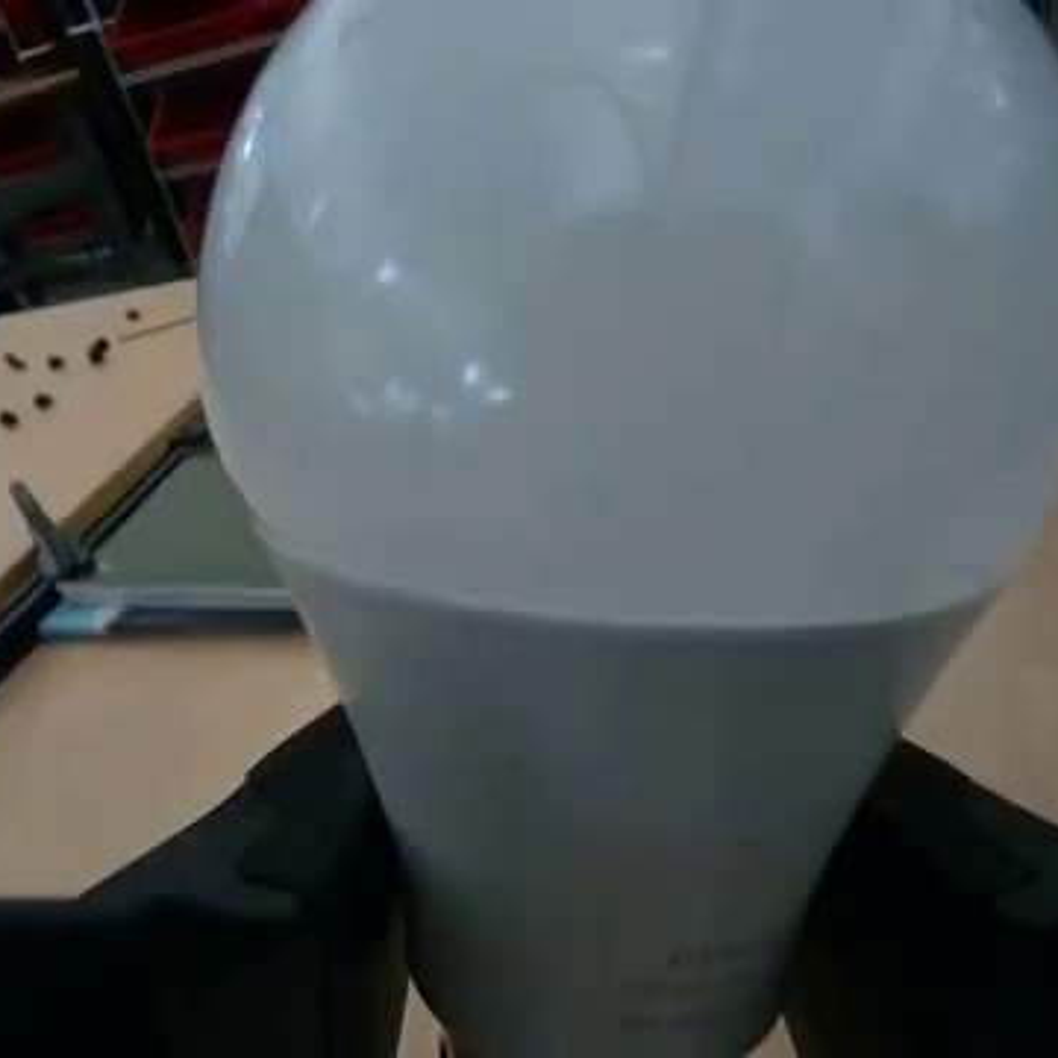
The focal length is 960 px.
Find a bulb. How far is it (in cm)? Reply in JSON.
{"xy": [659, 280], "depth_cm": 5.3}
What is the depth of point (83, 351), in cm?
91.6
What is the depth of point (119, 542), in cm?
51.2
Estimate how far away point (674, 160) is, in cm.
5.4
